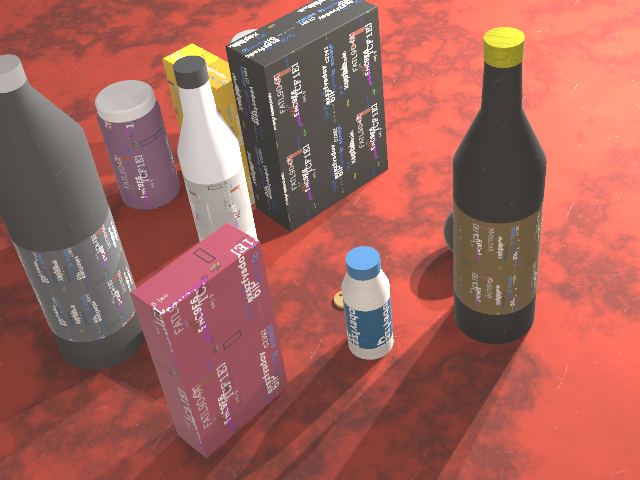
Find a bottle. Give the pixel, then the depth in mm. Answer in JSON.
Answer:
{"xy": [209, 155], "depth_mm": 878}

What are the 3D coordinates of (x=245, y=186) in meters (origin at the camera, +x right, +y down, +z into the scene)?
(-0.075, -0.054, 0.931)

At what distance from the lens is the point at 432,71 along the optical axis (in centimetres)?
121.4

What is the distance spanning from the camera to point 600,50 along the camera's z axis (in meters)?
1.21

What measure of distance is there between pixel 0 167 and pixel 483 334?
0.45 meters

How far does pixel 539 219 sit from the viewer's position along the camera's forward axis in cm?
78.2

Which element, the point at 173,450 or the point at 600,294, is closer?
the point at 173,450

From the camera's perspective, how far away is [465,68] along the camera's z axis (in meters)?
1.21

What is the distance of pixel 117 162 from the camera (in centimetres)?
101.4

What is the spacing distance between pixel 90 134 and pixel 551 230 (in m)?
0.59

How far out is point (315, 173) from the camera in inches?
38.88

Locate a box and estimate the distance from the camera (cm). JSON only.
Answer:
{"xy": [311, 107], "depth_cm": 93.6}

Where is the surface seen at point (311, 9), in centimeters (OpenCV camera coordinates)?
(-0.9, -23.3, 93.9)

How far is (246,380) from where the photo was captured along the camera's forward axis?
0.80 m

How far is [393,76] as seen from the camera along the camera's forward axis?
1.21 m

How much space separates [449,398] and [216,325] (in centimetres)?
22.8

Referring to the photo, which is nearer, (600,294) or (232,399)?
(232,399)

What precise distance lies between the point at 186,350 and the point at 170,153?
0.38 m

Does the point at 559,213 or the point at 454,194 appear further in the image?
the point at 559,213
